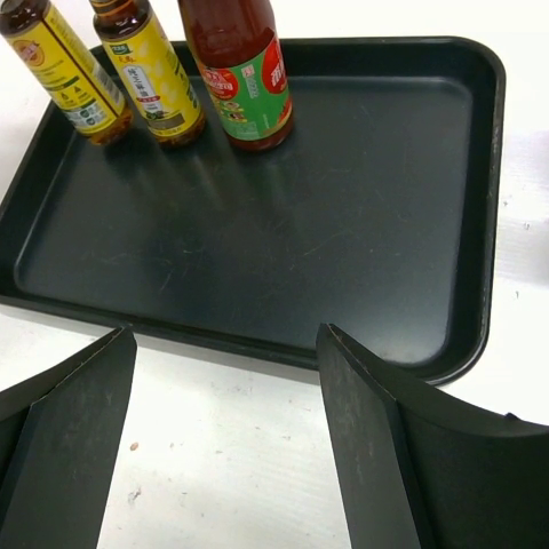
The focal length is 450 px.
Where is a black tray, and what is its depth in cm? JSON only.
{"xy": [356, 228], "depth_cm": 29.2}
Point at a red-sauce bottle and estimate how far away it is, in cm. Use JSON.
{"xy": [231, 33], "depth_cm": 24.3}
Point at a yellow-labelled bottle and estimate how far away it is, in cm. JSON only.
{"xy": [79, 86], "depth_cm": 32.0}
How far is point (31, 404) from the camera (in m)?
0.08
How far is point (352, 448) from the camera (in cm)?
10.5
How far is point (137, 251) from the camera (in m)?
0.33
